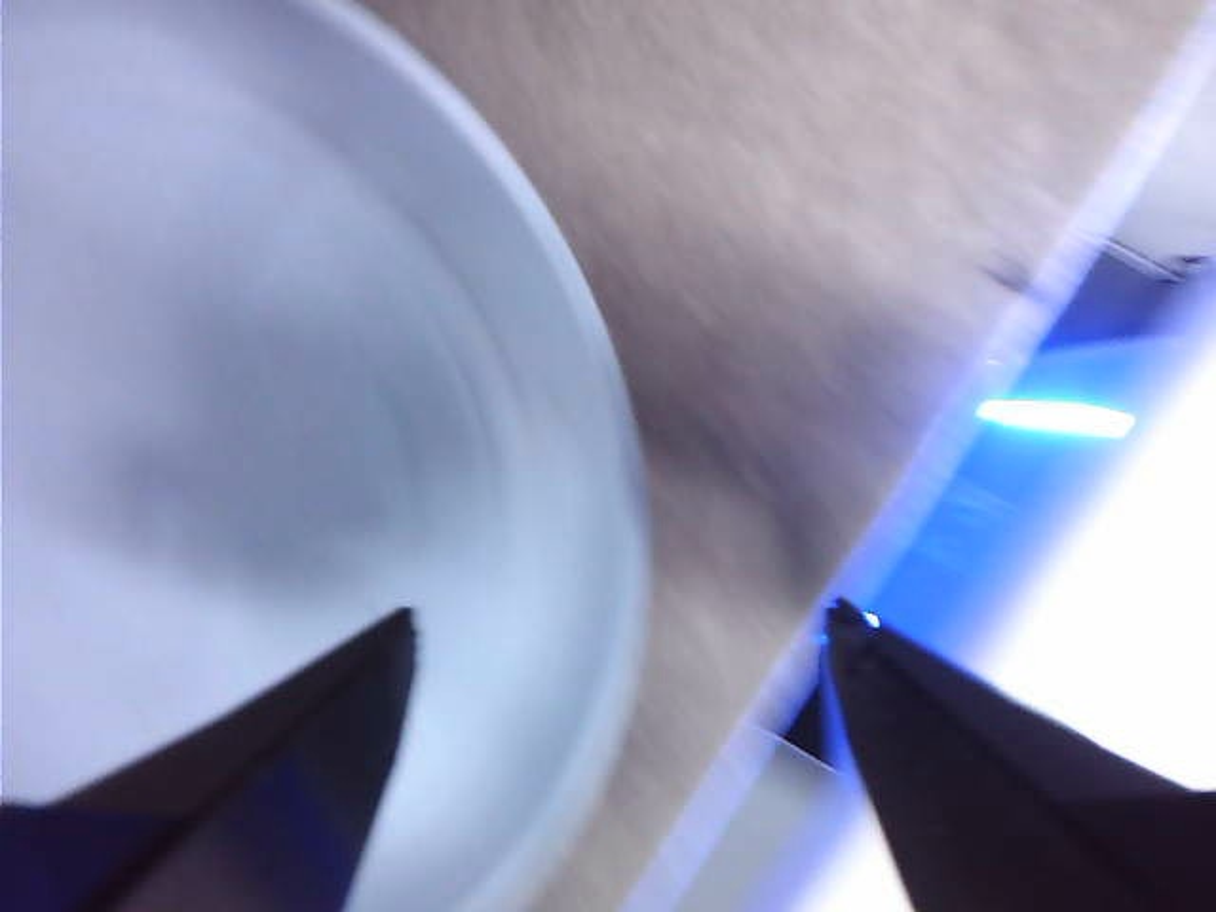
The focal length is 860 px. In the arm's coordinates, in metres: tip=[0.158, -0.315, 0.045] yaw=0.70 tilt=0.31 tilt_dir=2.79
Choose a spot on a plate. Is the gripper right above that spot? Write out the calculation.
Plate: at (285, 380)
Where the gripper would land: (661, 593)
Offset right in the picture ~ -0.070 m
Offset up in the picture ~ 0.042 m
Picture right, in the arm's axes = (cos(yaw), sin(yaw)) = (cos(0.70), sin(0.70)) = (0.765, 0.644)
Picture up, in the arm's axes = (-sin(yaw), cos(yaw)) = (-0.644, 0.765)
Move = offset right * picture right + offset up * picture up = -0.070 * (0.765, 0.644) + 0.042 * (-0.644, 0.765) = (-0.081, -0.013) m
Goal = tip + move = (0.158, -0.315) + (-0.081, -0.013) = (0.077, -0.328) m
Length of the move = sqrt((-0.081)**2 + (-0.013)**2) = 0.082 m
Lined up (within 0.02 m)? 0.082 >= 0.02, so no
